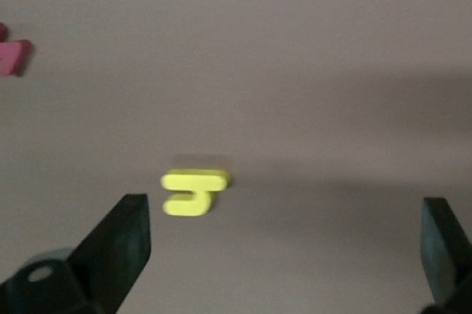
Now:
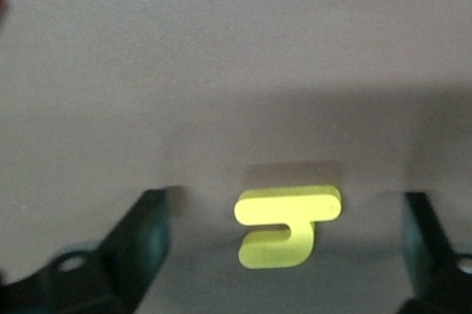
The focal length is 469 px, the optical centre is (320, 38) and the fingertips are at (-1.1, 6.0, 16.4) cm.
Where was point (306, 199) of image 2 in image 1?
[205, 176]
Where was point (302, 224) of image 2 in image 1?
[201, 191]
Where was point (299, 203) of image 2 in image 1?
[201, 178]
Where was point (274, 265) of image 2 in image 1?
[185, 214]
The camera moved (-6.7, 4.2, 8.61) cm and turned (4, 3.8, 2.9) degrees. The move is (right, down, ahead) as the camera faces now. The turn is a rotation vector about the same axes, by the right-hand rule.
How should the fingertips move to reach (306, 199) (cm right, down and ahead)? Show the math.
In image 1: (205, 176)
Lens distortion: small
Without the rotation = (205, 176) rotated by (-4, -3.8, -2.9) degrees = (177, 222)
Shift in x = 177 - 306 = -129 px
Pixels from centre = 177 - 320 = -143 px
Depth = (focal length * move right - pixels from centre * move ahead) / shift = (469 * (-6.7) - (-143) * 8.61) / (-129) = (-3142.3 - (-1231.23)) / (-129) = -1911.07 / (-129) = 14.8 cm
Right of the camera = (x - centre x) * depth / focal length = (306 - 320) * 14.8 / 469 = -0.4 cm
Down from the camera = (y - centre y) * depth / focal length = (199 - 38) * 14.8 / 469 = 5.1 cm
Offset = (right, down, depth) - fingertips = (-0.4, 5.1, 14.8) - (-1.1, 6.0, 16.4) = (0.7, -0.9, -1.6) cm
Would closing now pinch that exact spot? maybe
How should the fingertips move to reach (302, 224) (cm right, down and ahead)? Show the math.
In image 1: (201, 191)
Lens distortion: small
Without the rotation = (201, 191) rotated by (-4, -3.8, -2.9) degrees = (173, 238)
Shift in x = 173 - 302 = -129 px
Pixels from centre = 173 - 320 = -147 px
Depth = (focal length * move right - pixels from centre * move ahead) / shift = (469 * (-6.7) - (-147) * 8.61) / (-129) = (-3142.3 - (-1265.67)) / (-129) = -1876.63 / (-129) = 14.5 cm
Right of the camera = (x - centre x) * depth / focal length = (302 - 320) * 14.5 / 469 = -0.6 cm
Down from the camera = (y - centre y) * depth / focal length = (224 - 38) * 14.5 / 469 = 5.8 cm
Offset = (right, down, depth) - fingertips = (-0.6, 5.8, 14.5) - (-1.1, 6.0, 16.4) = (0.5, -0.2, -1.9) cm
Would closing now pinch that exact spot? yes
